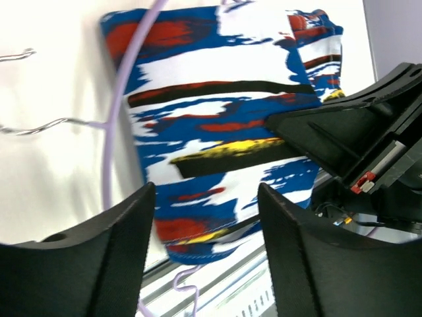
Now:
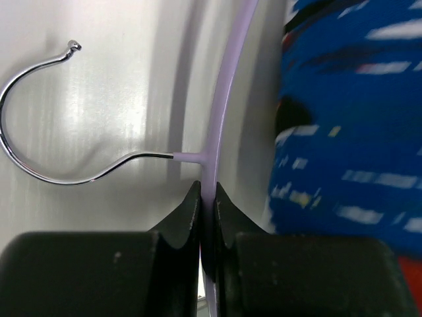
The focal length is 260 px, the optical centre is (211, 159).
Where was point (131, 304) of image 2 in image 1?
on the gripper
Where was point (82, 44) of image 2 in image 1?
out of view
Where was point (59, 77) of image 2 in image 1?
out of view
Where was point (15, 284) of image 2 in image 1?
on the gripper
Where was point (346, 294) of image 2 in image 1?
on the gripper
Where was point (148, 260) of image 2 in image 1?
on the gripper
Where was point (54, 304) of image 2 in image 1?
on the gripper
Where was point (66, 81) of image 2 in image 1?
out of view
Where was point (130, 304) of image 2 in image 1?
on the gripper
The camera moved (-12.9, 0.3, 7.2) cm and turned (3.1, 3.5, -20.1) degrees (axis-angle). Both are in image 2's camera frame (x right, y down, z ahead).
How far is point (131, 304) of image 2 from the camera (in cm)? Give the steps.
Same point in image 1: it moves with the camera, so can't triangulate
Estimated depth ≈ 2.9 cm
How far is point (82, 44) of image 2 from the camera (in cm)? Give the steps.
Same point in image 1: out of view, so can't triangulate
Estimated depth ≈ 10.5 cm
